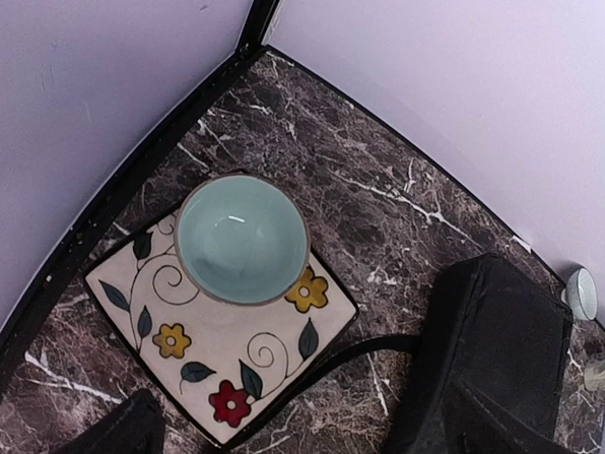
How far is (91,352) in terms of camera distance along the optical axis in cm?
26.9

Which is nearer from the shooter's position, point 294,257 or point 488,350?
point 294,257

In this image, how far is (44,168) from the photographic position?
0.222 meters

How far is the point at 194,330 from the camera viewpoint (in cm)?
30.8

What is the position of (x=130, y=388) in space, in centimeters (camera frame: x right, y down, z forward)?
(-15.9, 15.0, 27.2)

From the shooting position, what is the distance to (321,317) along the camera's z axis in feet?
1.182

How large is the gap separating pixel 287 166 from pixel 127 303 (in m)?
0.246

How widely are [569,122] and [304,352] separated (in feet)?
1.586

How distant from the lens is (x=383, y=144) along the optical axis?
0.509 metres

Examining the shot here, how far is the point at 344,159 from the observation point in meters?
0.466

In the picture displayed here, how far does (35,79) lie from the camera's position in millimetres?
163

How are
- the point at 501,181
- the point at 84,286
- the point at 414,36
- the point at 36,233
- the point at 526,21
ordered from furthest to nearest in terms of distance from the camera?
the point at 501,181 > the point at 414,36 > the point at 526,21 > the point at 84,286 > the point at 36,233

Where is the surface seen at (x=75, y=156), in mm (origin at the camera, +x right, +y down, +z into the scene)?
(-201, -62, 260)

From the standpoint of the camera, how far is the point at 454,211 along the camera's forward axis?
1.707ft

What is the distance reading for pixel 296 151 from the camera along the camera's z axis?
1.443ft

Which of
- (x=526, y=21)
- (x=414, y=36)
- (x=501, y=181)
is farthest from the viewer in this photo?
(x=501, y=181)

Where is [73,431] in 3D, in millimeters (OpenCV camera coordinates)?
(-210, 189, 234)

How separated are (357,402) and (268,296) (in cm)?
17.7

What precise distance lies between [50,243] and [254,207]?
0.210m

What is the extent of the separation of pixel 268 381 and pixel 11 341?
0.856 ft

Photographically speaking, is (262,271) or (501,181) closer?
(262,271)

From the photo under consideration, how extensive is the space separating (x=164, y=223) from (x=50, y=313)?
0.487 ft
